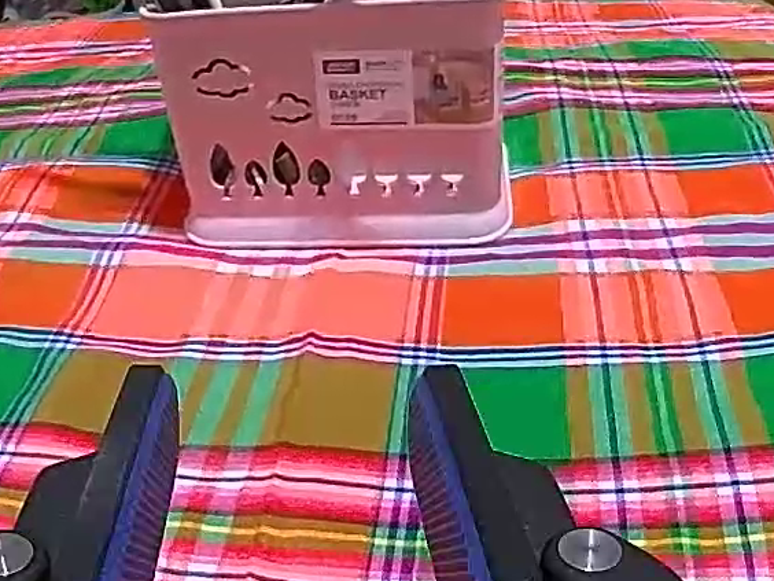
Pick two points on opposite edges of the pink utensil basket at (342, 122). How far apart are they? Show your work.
Physical size ~ 13.8 cm
Edges: (158, 67), (500, 55)
Size in pixels = sqrt((500 - 158)**2 + (67 - 55)**2) = 342 px
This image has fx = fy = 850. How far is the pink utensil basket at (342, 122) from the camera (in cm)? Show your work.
Distance from the camera = focal length * physical size / size in pixels = 850 * 13.8 / 342 = 34.3 cm
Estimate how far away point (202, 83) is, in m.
0.346
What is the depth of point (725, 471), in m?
0.221
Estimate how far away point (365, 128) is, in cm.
34.3
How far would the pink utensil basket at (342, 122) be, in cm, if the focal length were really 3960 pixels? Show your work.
Distance from the camera = focal length * physical size / size in pixels = 3960 * 13.8 / 342 = 159.8 cm
